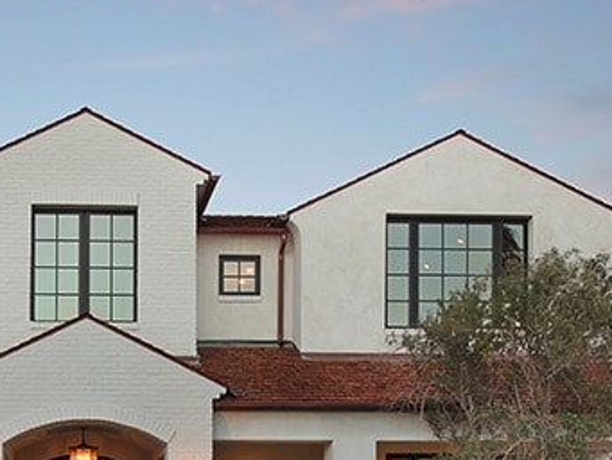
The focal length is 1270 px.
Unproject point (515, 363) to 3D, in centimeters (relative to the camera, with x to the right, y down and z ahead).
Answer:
(270, 175, 1707)

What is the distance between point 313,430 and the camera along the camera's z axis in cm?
1893

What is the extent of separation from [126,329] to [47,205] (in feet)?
7.68

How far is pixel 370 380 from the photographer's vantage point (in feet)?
64.8

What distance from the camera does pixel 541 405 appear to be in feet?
55.1

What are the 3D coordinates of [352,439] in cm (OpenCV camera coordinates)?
(68, 310, 1898)

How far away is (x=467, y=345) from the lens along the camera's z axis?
56.5 feet

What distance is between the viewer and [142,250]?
65.9ft

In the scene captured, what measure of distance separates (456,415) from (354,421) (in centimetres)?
166

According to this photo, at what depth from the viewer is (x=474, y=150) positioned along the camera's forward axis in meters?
21.1

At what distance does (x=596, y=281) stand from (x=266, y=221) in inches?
260

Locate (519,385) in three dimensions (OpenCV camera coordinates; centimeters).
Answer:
(276, 204, 1713)

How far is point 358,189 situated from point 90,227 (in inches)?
171

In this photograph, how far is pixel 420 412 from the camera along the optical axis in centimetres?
1873

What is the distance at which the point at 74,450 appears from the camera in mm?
19393

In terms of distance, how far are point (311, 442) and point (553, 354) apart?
4.54 m

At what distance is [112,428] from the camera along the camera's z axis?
1872 centimetres
